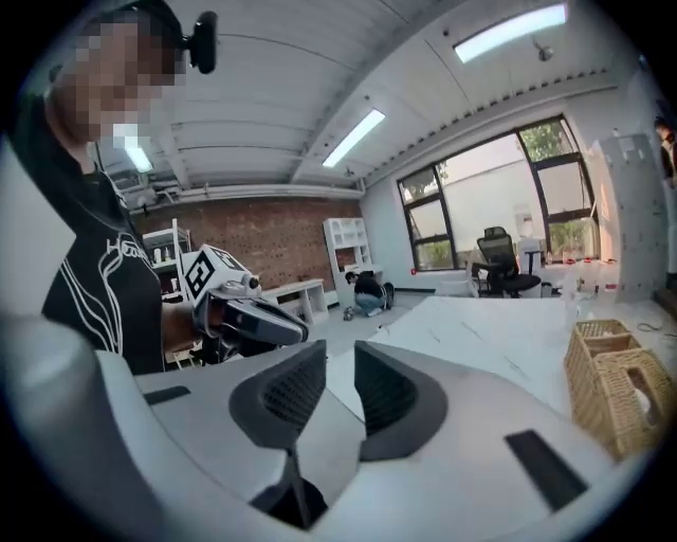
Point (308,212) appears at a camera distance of 3.45 m.
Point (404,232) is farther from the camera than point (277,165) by 0.83 m.
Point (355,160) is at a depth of 2.95 m.
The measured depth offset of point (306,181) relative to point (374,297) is 0.66 m.
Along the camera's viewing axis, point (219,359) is 0.16 m out.
